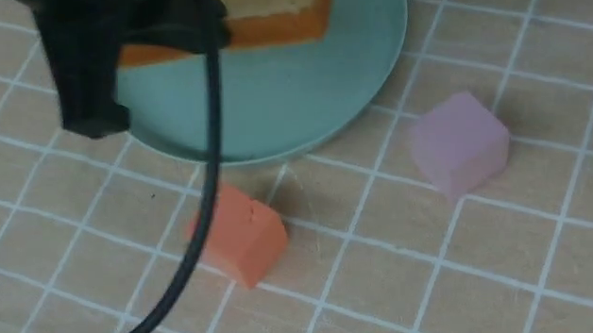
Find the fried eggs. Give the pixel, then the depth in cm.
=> I don't see the fried eggs anywhere in the frame.
At which pixel can you see the mint-green plate, and how far away, in cm?
=> x=300, y=91, 49.4 cm
If I'm looking through this camera, how far away is the spot at pixel x=82, y=236? Report lengths in cm. Reply in plain English.
=> Its depth is about 47.2 cm.
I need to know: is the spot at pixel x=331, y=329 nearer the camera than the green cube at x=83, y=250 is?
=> There isn't a green cube in this view.
Locate an orange cube and estimate the distance from the camera (cm).
=> x=238, y=234, 41.7 cm
